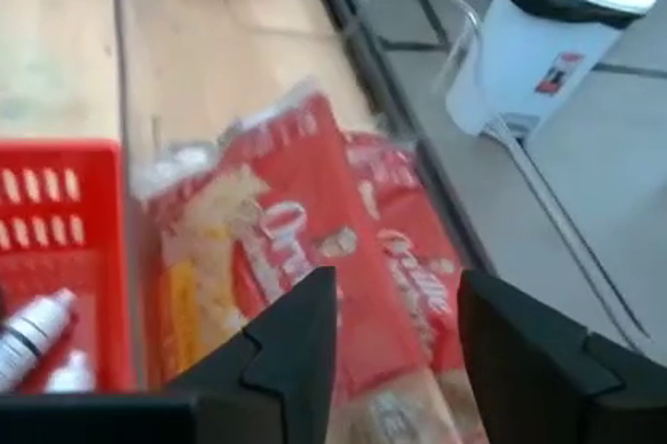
Query: left or right of the jaws: the small bottle at column 2, row 361
Result: left
Query: how much up/down does the arm need to go, in the gripper's frame, to face the small bottle at column 2, row 361 straight on
Result: down 6.2 cm
Query: gripper has to go left to reach the red printed package at column 416, row 244? True or false?
Result: false
Query: If the hand keeps moving straight where it points, how far until the fingertips are level with the red printed package at column 416, row 244?
Result: 10.8 cm
